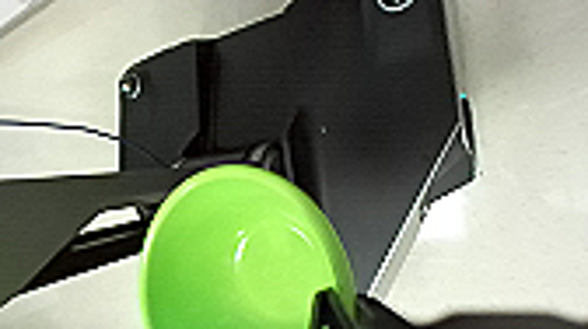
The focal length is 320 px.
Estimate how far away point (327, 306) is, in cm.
12.8
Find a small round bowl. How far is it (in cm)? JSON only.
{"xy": [246, 253], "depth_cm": 19.4}
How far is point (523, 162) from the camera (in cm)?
61.2
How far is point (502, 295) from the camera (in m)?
0.635
